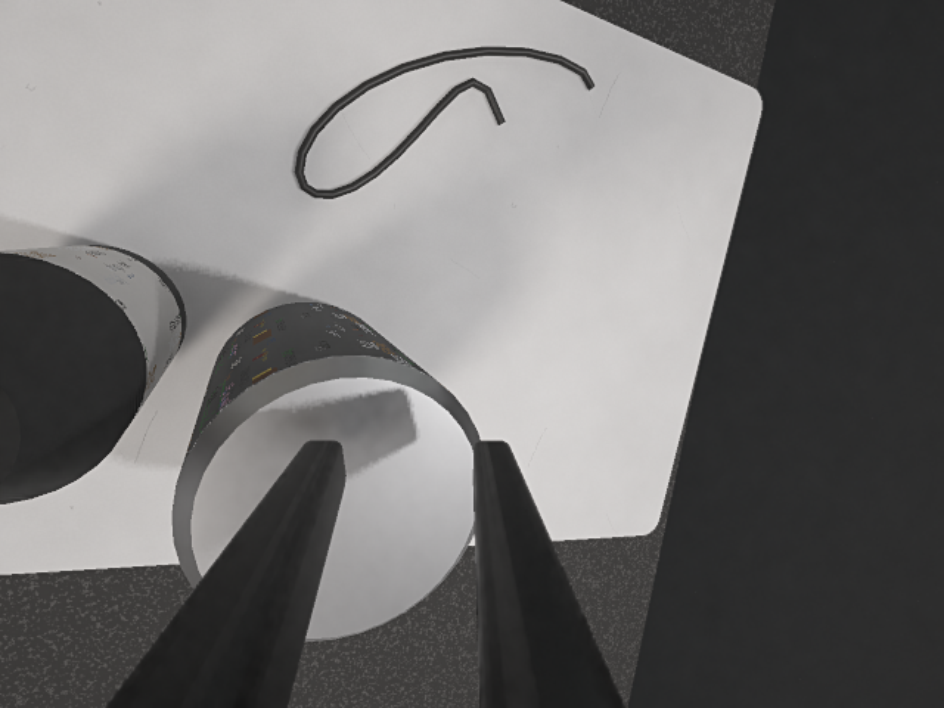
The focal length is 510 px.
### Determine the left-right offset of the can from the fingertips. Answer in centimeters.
left 0.8 cm

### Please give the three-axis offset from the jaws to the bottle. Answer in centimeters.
left 6.3 cm, up 2.1 cm, forward 0.8 cm

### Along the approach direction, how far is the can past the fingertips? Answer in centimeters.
1.5 cm

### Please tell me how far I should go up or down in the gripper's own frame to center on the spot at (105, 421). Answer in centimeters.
up 0.5 cm

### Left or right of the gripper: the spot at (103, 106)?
left

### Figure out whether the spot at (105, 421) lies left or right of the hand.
left

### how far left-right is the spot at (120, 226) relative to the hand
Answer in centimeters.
left 11.1 cm

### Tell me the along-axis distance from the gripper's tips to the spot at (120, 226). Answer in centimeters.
10.4 cm

